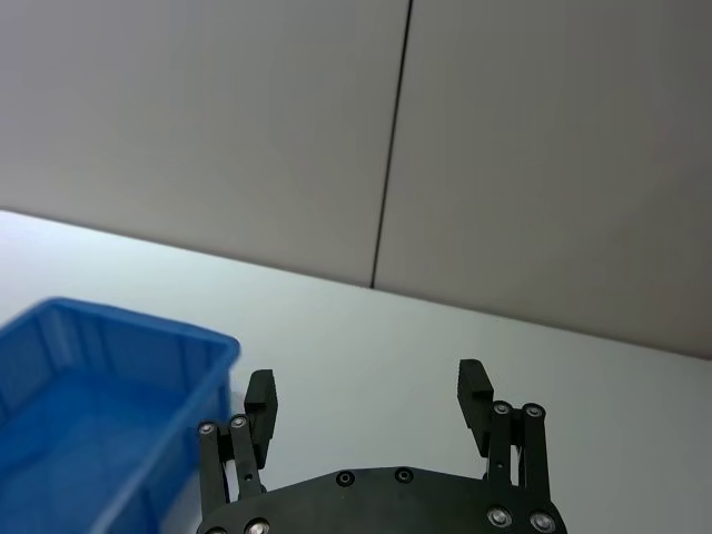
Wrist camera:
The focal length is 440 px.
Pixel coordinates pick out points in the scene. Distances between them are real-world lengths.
Straight-line distance, the spot at 565,447 to the spot at 445,272: 23 centimetres.
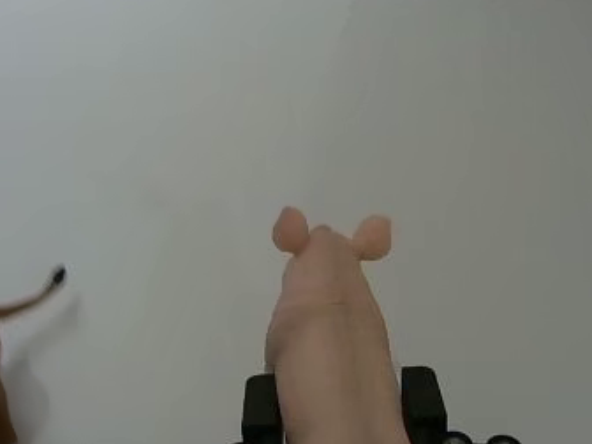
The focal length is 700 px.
Straight-line distance, the spot at 536,122 to the spot at 99,228: 22 centimetres.
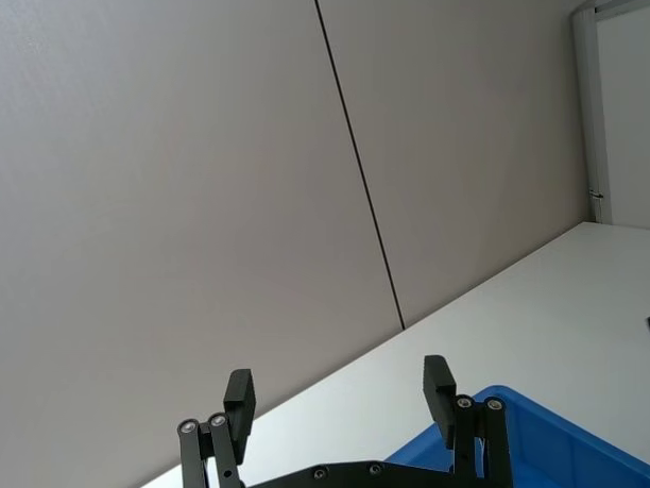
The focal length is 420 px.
Straight-line distance, the spot at 488,265 to the spot at 200,57: 55 centimetres.
